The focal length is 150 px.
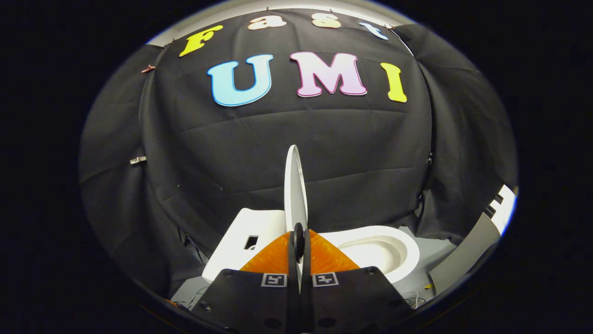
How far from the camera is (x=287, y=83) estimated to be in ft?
1.959

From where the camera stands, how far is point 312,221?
864 mm

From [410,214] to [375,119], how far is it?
0.957 metres

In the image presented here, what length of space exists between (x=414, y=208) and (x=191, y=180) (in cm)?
162.8

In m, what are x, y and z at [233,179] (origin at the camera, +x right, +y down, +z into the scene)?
(-0.337, 0.035, 0.708)

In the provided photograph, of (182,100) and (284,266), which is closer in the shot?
(284,266)

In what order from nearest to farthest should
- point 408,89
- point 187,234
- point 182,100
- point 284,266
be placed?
point 284,266 → point 182,100 → point 408,89 → point 187,234

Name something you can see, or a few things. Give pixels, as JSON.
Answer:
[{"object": "upright toilet lid", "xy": [295, 185]}]

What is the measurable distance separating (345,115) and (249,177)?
23.38 inches

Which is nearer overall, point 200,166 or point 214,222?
point 200,166

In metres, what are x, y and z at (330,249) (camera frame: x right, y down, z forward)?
(0.023, 0.068, 0.104)

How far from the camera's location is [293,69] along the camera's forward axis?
57.2 cm

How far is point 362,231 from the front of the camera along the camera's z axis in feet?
1.852

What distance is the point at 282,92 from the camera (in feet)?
2.007

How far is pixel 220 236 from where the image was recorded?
2.715 feet

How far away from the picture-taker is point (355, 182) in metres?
0.810

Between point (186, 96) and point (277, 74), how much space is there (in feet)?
1.610

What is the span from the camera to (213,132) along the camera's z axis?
0.615 meters
